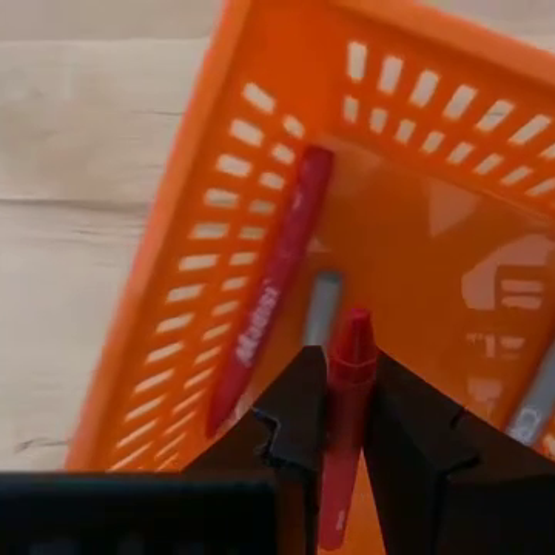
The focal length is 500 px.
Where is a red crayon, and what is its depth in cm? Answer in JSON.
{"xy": [296, 225], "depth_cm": 13.2}
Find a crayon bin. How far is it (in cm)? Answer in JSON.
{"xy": [534, 179], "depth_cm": 11.3}
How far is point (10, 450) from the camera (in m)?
0.165
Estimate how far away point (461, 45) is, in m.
0.074
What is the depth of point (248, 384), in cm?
14.4
